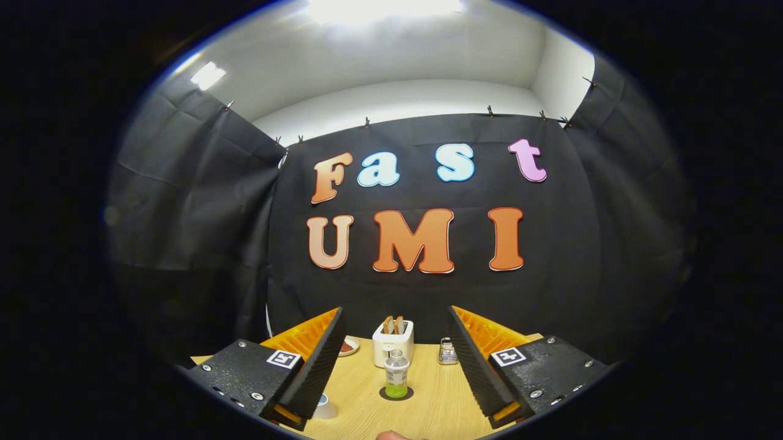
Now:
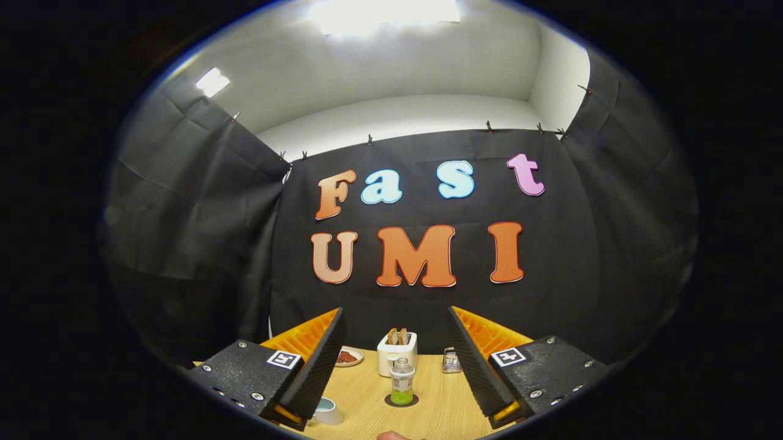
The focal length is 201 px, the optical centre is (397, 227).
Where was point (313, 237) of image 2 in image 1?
[309, 221]
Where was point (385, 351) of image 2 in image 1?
[381, 341]
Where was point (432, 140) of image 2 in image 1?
[431, 123]
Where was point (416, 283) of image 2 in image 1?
[413, 269]
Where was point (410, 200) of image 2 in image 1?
[407, 183]
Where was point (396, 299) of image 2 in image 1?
[392, 284]
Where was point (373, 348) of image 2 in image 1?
[369, 337]
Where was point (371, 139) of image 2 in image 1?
[368, 122]
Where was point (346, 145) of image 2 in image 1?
[343, 128]
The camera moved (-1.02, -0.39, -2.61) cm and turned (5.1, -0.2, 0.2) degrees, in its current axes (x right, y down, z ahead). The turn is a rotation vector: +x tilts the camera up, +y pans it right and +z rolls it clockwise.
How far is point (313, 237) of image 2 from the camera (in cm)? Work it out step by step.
Match in image 1: (309, 221)
Lens distortion: small
Without the rotation = (309, 221) rotated by (-5.1, 0.2, -0.2) degrees = (310, 239)
Disparity in x = 310 - 313 = -3 px, too small to triangulate
Depth ≈ 100.1 cm
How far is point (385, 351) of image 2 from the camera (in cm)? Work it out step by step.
Match in image 1: (381, 341)
Lens distortion: too large to triangulate
Depth ≈ 49.8 cm
